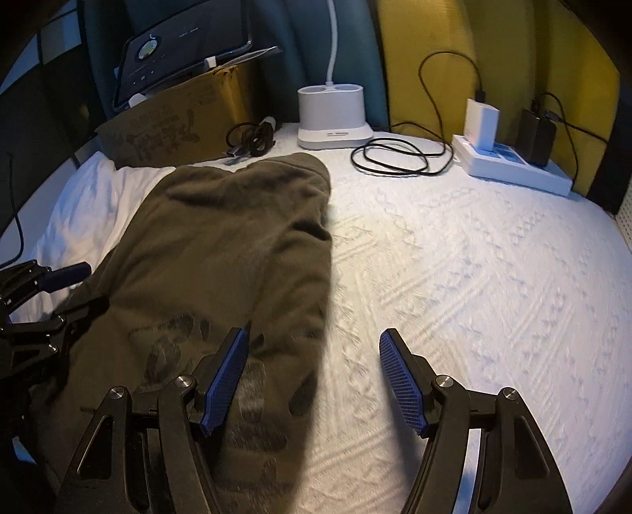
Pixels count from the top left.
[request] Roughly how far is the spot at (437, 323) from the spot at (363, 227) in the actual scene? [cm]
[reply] 9.1 centimeters
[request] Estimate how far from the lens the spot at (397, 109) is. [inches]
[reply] 11.1 inches
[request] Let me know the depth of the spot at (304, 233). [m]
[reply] 0.145 meters
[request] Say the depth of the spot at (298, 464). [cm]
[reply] 8.5 centimeters
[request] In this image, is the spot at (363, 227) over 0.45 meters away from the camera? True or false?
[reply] false
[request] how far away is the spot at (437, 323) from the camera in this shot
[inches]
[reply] 5.0 inches
